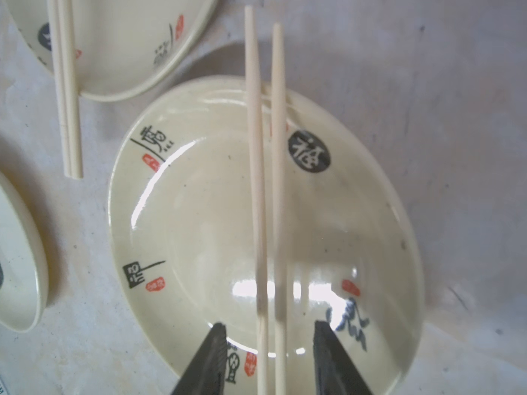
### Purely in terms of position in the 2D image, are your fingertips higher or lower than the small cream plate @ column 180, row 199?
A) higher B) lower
B)

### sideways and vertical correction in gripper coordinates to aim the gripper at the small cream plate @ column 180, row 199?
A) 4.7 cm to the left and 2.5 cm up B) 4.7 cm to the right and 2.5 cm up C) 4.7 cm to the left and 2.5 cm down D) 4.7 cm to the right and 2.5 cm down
A)

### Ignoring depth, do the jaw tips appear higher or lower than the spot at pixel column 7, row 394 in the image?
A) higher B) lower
A)

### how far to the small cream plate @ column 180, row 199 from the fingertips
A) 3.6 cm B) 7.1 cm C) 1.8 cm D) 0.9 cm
B)

